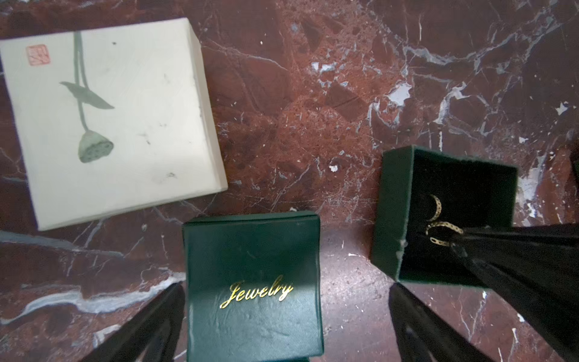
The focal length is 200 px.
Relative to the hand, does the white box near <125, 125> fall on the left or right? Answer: Left
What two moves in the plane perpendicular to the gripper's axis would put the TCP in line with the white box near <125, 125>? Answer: Left by 0.082m, up by 0.065m
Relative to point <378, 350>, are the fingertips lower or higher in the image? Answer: Higher
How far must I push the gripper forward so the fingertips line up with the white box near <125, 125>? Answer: Roughly 0.040m
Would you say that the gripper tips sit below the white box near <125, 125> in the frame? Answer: Yes
